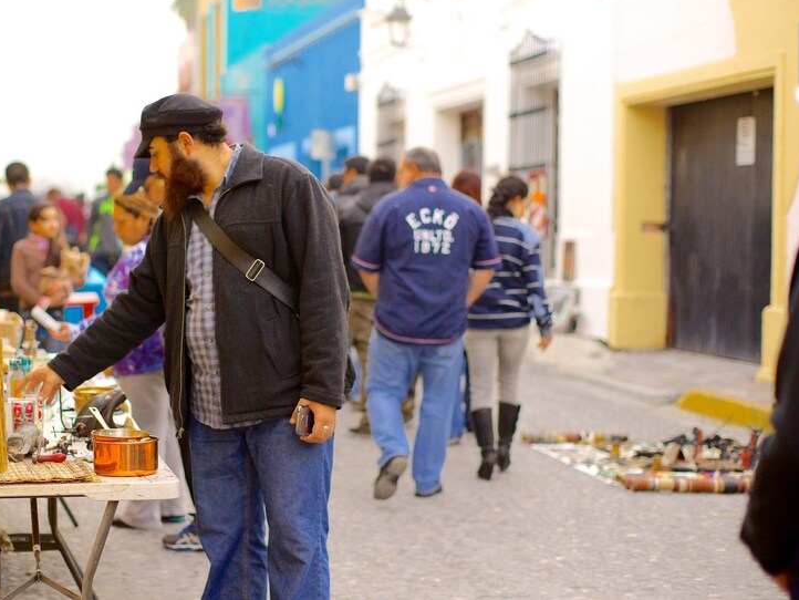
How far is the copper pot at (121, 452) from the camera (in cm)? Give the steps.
Edge pixels: (92, 452), (158, 452)
Physical size: about 20.1 cm
Size in pixels = 158 - 92 = 66 px
Focal length: about 1190 px
Distance from the camera = focal length * physical size / size in pixels = 1190 * 20.1 / 66 = 362.4 cm
